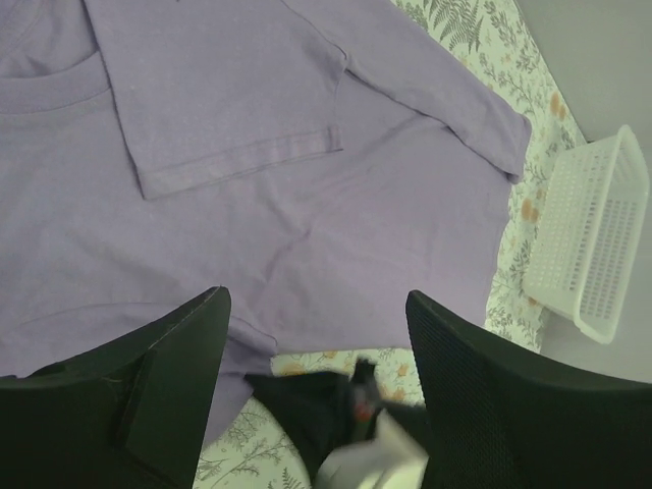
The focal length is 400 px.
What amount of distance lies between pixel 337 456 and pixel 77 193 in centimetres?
23.0

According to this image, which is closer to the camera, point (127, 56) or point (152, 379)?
point (152, 379)

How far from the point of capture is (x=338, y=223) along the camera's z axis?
1.334ft

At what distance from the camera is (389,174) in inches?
17.59

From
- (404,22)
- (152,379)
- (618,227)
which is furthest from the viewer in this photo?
(618,227)

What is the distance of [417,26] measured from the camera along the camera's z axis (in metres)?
0.445

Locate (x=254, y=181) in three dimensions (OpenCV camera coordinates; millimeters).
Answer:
(-54, -56, 337)

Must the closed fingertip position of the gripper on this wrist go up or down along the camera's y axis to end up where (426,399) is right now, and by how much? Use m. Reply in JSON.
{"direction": "down", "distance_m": 0.027}

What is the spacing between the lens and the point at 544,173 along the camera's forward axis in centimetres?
71.8

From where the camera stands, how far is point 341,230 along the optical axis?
0.410 meters

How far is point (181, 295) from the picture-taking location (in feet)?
1.015

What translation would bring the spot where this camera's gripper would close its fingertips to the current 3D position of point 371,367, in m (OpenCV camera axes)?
(0.043, 0.075, 0.162)

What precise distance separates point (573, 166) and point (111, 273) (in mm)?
753

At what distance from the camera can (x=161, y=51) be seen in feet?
0.906

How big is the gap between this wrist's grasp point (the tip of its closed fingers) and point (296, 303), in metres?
0.238

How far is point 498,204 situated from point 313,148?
1.234 ft

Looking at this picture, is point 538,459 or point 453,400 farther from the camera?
point 453,400

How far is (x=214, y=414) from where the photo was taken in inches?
13.38

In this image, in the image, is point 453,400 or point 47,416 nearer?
point 47,416

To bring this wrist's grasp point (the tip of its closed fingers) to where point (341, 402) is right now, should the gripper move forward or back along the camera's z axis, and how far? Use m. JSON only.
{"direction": "forward", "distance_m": 0.121}

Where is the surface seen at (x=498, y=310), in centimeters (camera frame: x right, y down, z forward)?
(30.5, 10.5, 67.1)

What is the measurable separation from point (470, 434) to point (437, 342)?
0.027 meters

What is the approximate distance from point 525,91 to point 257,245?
537 mm

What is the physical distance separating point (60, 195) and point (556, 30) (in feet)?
2.385

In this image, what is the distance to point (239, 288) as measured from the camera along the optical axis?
0.342m

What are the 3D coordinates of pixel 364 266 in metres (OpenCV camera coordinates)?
(0.051, 0.020, 0.439)

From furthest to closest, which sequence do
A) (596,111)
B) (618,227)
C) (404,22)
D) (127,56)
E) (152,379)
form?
(618,227), (596,111), (404,22), (127,56), (152,379)
